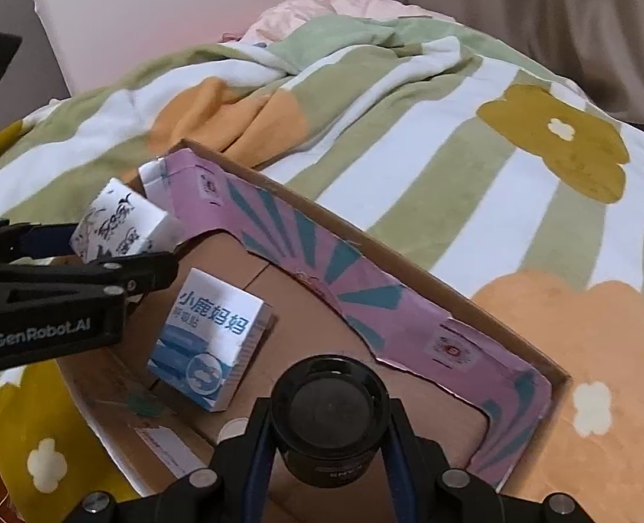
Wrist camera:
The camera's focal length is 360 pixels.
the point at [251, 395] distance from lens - 24.5 cm.
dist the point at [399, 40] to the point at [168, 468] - 70.9 cm.
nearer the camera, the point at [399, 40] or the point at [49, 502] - The point at [49, 502].
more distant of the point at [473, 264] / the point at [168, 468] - The point at [473, 264].
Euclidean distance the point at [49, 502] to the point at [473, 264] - 42.9 cm.
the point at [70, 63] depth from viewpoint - 50.1 cm.
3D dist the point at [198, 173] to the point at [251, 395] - 18.3 cm.
